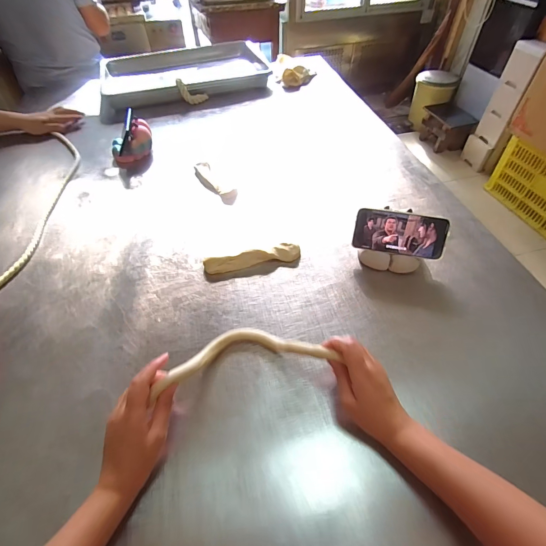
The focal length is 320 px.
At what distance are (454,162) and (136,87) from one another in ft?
6.047

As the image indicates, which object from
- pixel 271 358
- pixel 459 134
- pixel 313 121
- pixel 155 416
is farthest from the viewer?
pixel 459 134

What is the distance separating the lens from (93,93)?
108.0 cm

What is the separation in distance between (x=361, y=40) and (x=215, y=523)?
2.913 meters

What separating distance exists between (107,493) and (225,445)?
132mm

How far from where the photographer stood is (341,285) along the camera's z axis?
557mm

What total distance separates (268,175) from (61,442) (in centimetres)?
64.6

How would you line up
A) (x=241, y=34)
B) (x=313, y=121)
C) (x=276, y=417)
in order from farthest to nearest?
(x=241, y=34) > (x=313, y=121) > (x=276, y=417)

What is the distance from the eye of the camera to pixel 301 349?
1.421 ft

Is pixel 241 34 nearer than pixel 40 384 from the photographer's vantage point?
No

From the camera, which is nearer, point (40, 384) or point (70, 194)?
point (40, 384)

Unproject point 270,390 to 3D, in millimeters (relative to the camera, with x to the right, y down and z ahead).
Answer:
(-4, 163, 446)

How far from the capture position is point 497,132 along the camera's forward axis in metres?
1.776

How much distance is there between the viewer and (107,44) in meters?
1.650

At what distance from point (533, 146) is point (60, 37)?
2.036m

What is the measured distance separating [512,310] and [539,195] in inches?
55.47

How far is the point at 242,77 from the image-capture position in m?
1.112

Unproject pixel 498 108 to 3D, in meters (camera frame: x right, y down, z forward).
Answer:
(1.233, -0.900, 1.751)

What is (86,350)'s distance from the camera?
476mm

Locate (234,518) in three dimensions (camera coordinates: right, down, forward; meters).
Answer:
(-0.043, 0.274, 0.357)

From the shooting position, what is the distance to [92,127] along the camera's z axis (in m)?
0.951

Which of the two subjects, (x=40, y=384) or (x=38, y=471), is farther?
(x=40, y=384)

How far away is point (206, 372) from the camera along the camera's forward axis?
459 mm
